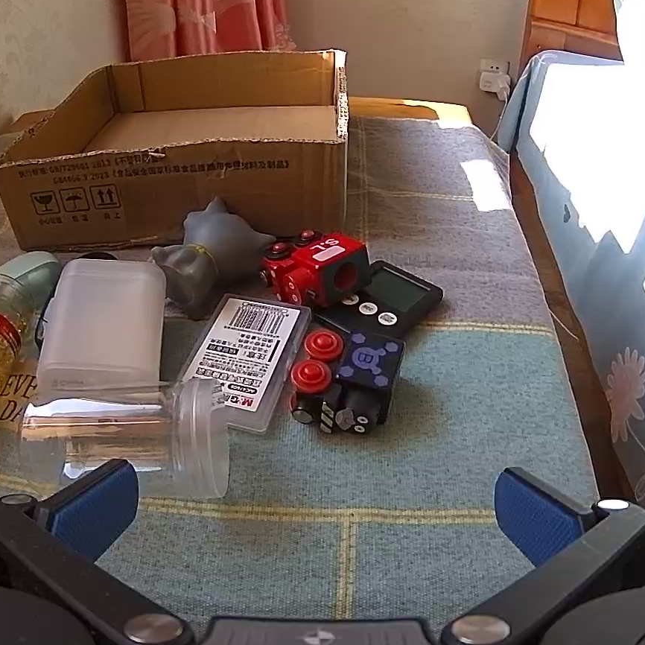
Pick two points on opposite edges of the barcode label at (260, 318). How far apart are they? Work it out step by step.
Real size ≈ 3.0 cm
Endpoints: (233, 314), (283, 322)
Size in the image = √((283 − 233)² + (322 − 314)²) = 51 px
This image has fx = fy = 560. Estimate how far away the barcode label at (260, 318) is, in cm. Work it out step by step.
Distance = focal length × real size / size in the image = 560 × 3.0 / 51 = 32.9 cm
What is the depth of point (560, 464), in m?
0.260
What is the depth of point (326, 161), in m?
0.343
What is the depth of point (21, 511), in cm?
8.2
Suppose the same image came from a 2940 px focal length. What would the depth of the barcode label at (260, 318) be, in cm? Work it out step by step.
Distance = focal length × real size / size in the image = 2940 × 3.0 / 51 = 172.9 cm
